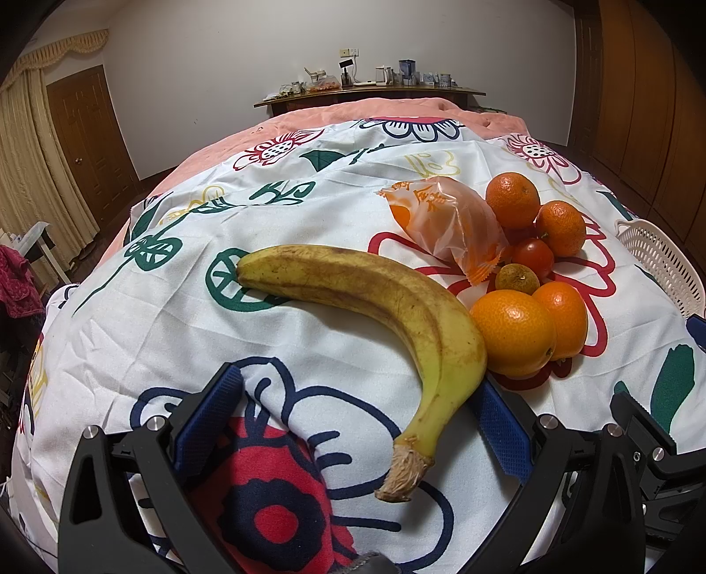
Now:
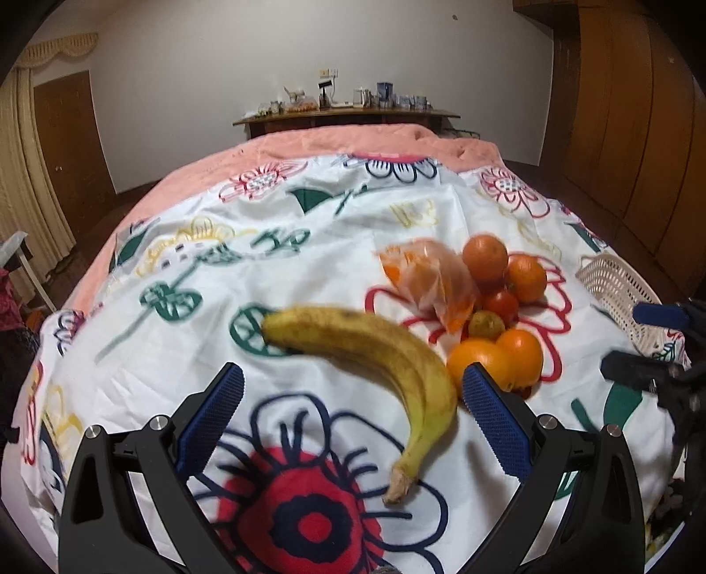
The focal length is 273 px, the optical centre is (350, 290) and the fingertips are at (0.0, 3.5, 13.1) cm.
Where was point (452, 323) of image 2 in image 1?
[475, 272]
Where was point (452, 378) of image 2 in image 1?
[478, 325]
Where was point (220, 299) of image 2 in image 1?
[201, 245]
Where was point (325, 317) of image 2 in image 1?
[312, 252]
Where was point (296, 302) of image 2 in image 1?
[283, 244]
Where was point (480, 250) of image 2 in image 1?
[506, 189]
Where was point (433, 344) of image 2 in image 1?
[452, 293]
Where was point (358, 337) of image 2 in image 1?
[350, 272]
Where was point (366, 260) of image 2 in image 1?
[374, 208]
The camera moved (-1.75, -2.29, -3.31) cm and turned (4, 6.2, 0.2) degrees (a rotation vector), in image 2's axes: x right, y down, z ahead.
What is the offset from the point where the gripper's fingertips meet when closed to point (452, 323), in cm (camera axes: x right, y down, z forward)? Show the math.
Match in image 1: (475, 272)
Lens distortion: too large to triangulate
Depth ~ 17.4 cm
Right of the camera ~ 6.9 cm
Down from the camera ~ 2.2 cm
From the fingertips = (right, down, depth) - fingertips = (6.9, 2.2, 17.4) - (0.0, 3.5, 13.1) = (6.9, -1.3, 4.3) cm
Would closing now pinch that exact spot? no
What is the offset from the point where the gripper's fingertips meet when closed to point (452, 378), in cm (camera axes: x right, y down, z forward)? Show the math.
Match in image 1: (478, 325)
Lens distortion: too large to triangulate
Depth ~ 14.0 cm
Right of the camera ~ 5.8 cm
Down from the camera ~ 5.0 cm
From the fingertips = (right, down, depth) - fingertips = (5.8, 5.0, 14.0) - (0.0, 3.5, 13.1) = (5.8, 1.5, 0.9) cm
Would closing now pinch that exact spot? no
